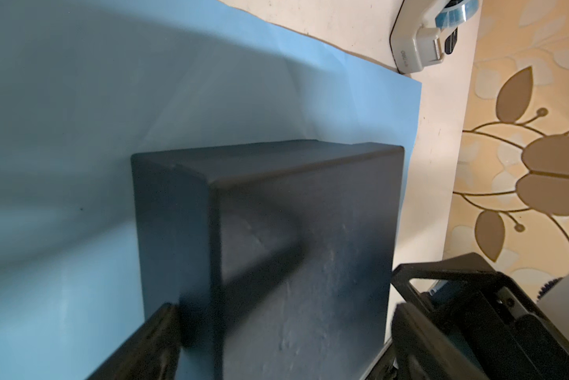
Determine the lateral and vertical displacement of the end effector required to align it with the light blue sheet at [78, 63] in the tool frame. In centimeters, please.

left by 8.0 / up by 7.6

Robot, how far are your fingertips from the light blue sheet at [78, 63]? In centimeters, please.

11.9

